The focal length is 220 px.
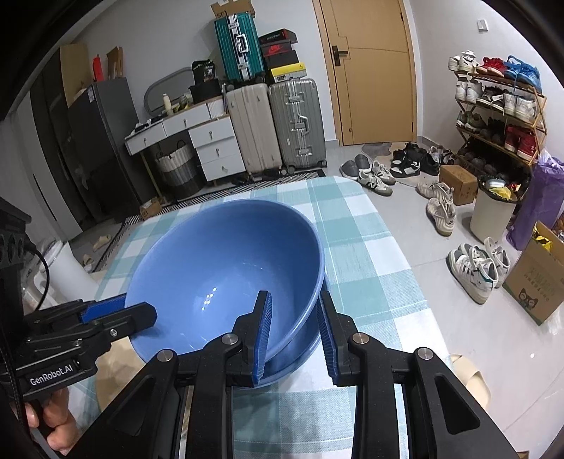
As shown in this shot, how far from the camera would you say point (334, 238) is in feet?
1.37

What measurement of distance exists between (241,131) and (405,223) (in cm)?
147.7

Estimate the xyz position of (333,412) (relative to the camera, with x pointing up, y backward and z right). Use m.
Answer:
(-0.216, -0.183, 0.058)

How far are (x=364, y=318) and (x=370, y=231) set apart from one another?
0.639ft

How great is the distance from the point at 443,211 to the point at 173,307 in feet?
4.28

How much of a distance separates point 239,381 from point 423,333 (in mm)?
281

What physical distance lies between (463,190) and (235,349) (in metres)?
1.63

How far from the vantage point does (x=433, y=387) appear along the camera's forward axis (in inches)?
1.70

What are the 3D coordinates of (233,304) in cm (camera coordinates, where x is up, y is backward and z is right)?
(-6.9, -19.0, -4.6)

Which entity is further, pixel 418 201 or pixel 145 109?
pixel 145 109

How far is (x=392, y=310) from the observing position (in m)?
0.27

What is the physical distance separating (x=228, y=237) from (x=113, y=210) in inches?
108.99

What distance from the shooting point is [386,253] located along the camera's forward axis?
1.173 ft

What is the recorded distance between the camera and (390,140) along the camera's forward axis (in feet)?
8.00

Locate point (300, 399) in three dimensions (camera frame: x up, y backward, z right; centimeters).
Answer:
(-20.7, -20.4, 2.1)

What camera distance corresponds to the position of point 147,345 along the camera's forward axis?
0.12 metres

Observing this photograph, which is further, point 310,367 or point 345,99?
point 345,99

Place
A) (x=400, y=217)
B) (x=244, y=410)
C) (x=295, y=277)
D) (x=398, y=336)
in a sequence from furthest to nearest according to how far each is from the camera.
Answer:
1. (x=400, y=217)
2. (x=398, y=336)
3. (x=244, y=410)
4. (x=295, y=277)

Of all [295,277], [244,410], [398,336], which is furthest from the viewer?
[398,336]

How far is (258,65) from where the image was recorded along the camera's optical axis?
1.43 meters

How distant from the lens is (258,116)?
5.408ft

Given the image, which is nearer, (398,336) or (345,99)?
(398,336)

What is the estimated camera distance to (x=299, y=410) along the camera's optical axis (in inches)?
7.62
